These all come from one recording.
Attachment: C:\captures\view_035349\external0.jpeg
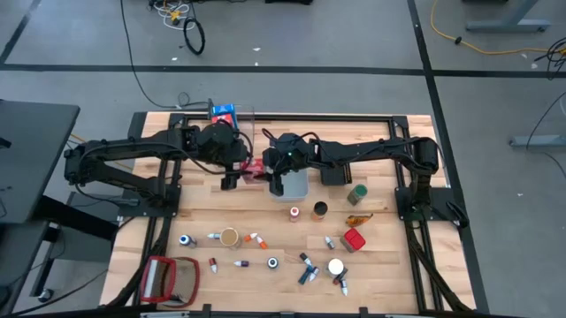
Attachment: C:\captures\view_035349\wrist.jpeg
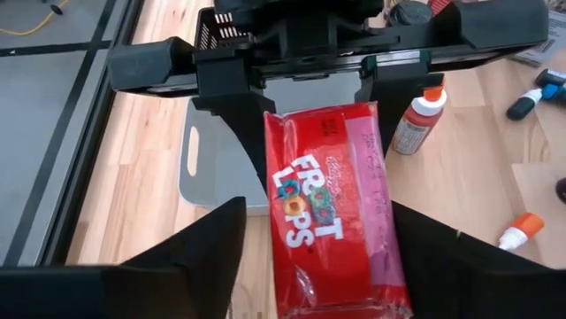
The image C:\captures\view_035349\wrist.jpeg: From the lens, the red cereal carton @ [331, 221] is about 0.087 meters away.
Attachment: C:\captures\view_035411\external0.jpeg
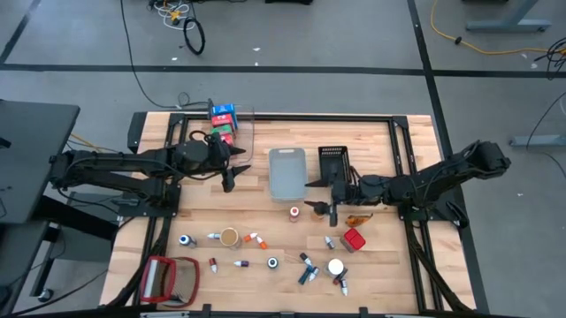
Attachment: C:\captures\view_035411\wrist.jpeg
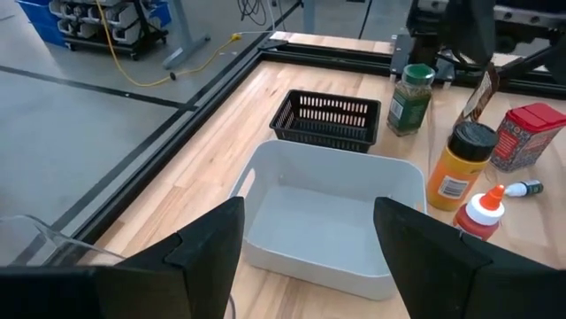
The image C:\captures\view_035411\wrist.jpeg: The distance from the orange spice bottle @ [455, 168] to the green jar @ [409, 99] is 0.153 meters.
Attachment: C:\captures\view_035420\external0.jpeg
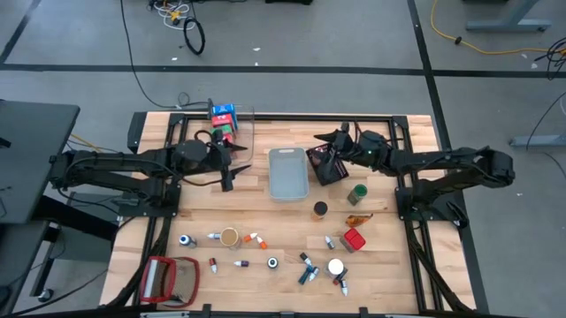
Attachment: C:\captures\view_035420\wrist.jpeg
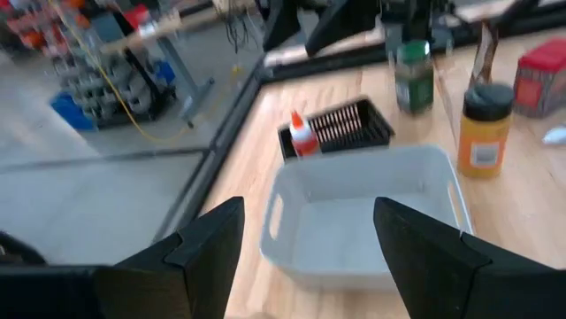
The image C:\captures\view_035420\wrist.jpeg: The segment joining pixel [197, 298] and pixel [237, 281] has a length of 0.326 meters.
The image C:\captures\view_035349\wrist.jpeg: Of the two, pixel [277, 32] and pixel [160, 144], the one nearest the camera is pixel [277, 32].
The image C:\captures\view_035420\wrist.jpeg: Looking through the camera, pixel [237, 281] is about 0.365 meters away.
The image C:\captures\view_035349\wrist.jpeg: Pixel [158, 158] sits 0.384 meters from the camera.
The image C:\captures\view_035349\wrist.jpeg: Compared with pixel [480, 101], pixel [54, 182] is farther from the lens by 1.046 meters.
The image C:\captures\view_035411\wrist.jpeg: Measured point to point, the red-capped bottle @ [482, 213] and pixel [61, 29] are 3.585 meters apart.
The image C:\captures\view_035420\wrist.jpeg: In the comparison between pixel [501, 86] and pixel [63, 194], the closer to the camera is pixel [501, 86].
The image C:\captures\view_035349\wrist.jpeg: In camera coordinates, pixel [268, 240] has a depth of 0.323 meters.
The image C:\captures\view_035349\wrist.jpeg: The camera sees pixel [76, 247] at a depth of 0.346 meters.
